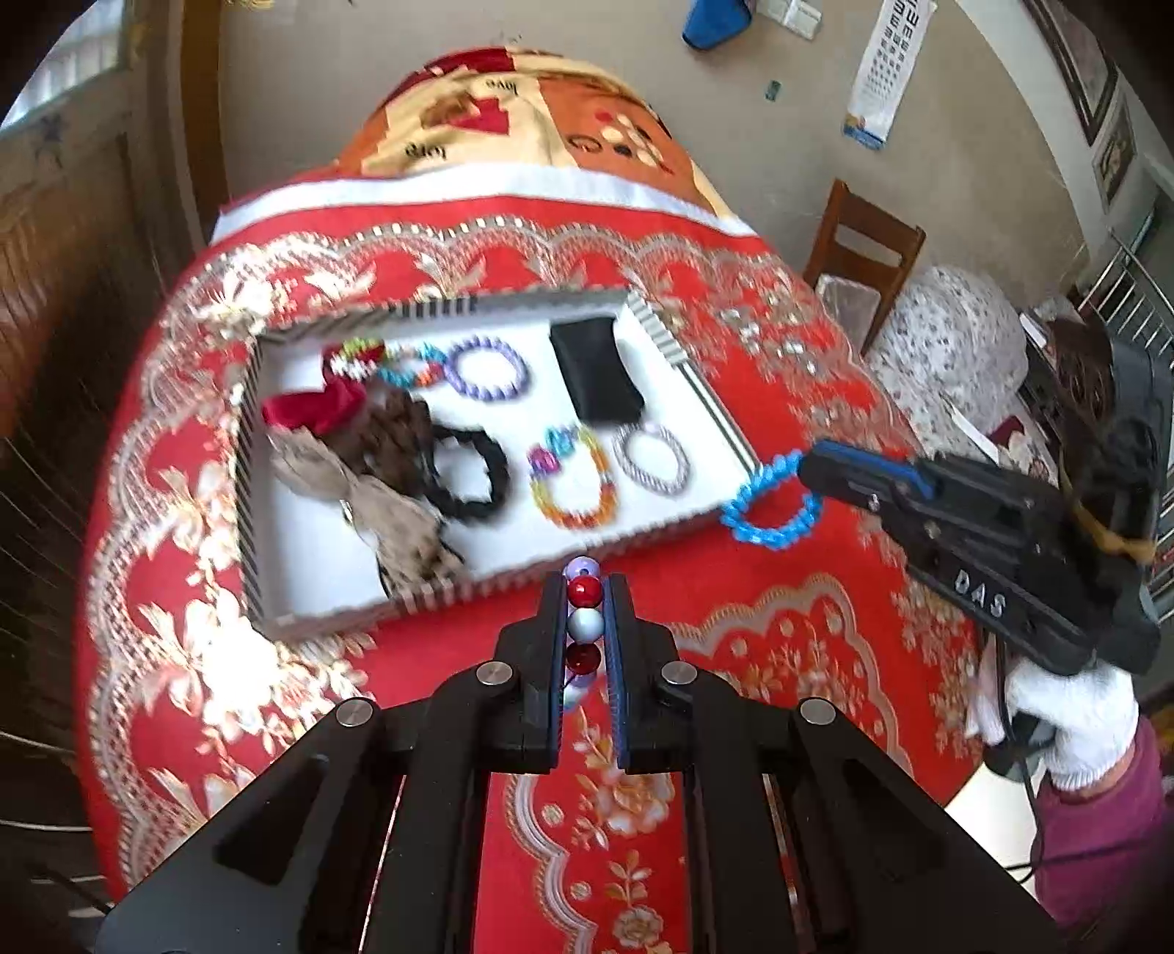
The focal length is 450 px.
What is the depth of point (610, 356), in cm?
33.3
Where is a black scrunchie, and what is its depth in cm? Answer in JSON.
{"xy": [470, 470], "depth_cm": 28.7}
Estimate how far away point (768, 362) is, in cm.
44.9
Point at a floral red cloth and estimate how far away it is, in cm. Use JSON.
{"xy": [771, 661], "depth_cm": 26.4}
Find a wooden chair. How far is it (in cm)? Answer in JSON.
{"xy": [859, 250], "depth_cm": 92.5}
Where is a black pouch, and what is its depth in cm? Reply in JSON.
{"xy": [596, 368], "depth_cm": 32.6}
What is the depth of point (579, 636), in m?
0.11
